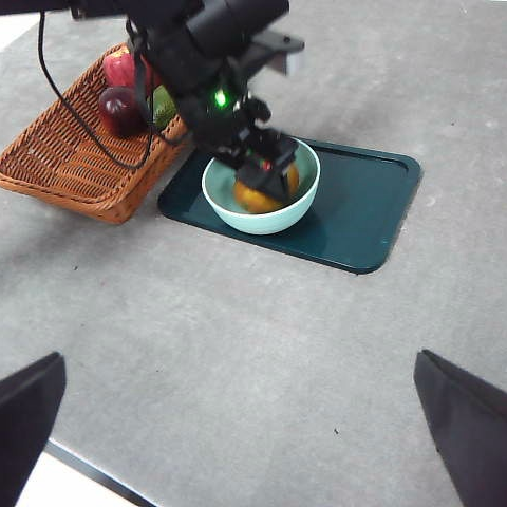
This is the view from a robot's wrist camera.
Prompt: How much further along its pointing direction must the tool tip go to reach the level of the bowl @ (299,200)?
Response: About 340 mm, forward only.

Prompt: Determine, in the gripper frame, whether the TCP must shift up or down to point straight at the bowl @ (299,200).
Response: You'd move down.

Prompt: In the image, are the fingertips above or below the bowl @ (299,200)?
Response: In the image, the fingertips are below the bowl @ (299,200).

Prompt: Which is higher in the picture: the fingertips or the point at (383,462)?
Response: The fingertips are higher in the picture.

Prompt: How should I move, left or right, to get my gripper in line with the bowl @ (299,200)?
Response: Confirmed: right.

